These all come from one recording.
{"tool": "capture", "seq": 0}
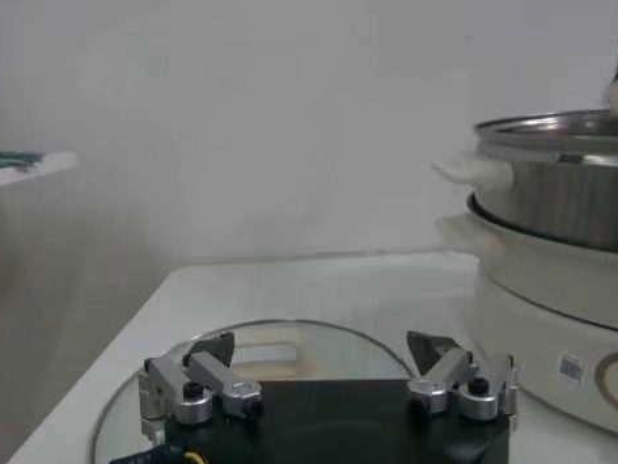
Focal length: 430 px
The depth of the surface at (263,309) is 22 inches.
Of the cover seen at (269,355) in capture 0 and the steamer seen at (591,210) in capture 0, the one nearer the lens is the steamer.
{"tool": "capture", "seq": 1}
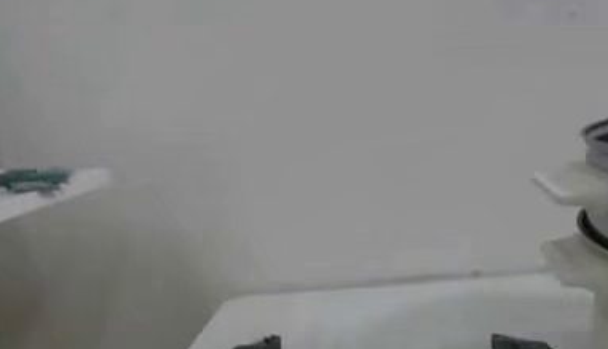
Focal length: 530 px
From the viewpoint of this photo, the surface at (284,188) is 28 inches away.
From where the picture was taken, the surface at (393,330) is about 23 inches away.
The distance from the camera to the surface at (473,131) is 26 inches.
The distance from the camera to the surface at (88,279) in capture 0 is 30 inches.
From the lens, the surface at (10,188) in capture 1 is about 21 inches away.
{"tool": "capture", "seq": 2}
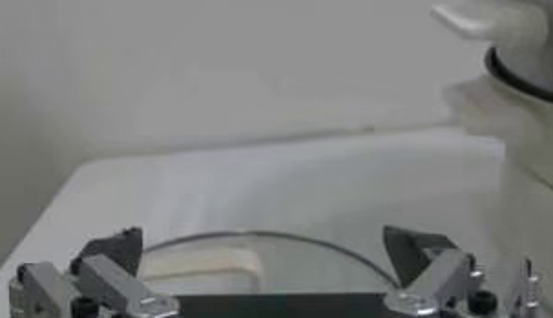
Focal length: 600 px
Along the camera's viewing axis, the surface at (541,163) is 14 inches out.
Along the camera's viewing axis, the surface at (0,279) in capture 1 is 32 inches out.
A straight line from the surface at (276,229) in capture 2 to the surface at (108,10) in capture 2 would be 13 inches long.
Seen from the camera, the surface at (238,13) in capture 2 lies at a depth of 26 inches.
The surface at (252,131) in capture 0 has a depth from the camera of 26 inches.
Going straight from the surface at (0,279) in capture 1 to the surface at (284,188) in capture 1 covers 18 inches.
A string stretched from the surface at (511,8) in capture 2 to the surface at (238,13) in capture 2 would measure 15 inches.
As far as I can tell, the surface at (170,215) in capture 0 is 28 inches from the camera.
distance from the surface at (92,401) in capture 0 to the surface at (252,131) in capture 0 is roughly 17 inches
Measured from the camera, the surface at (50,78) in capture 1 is 29 inches away.
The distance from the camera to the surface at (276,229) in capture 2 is 21 inches.
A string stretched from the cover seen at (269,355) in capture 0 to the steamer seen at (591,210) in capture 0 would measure 10 inches.
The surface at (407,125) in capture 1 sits 26 inches from the camera.
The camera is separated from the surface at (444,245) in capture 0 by 28 inches.
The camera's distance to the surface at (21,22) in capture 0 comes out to 25 inches.
